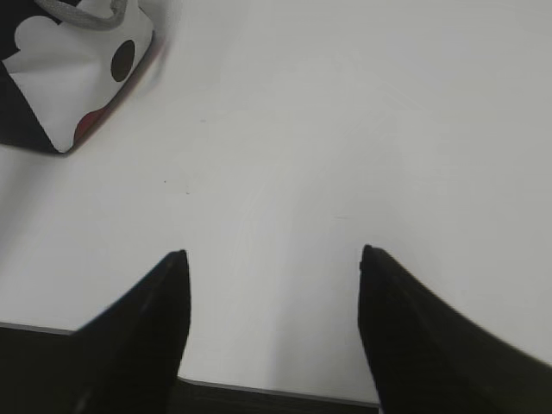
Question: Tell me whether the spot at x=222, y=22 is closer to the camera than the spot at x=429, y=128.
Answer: Nope.

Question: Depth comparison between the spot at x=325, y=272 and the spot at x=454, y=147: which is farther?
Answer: I think the spot at x=454, y=147.

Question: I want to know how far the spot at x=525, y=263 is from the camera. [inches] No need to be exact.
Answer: Approximately 14 in.

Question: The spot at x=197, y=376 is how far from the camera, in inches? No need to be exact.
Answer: I'd estimate 12 in.

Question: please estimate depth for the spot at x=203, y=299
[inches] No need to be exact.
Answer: Approximately 14 in.

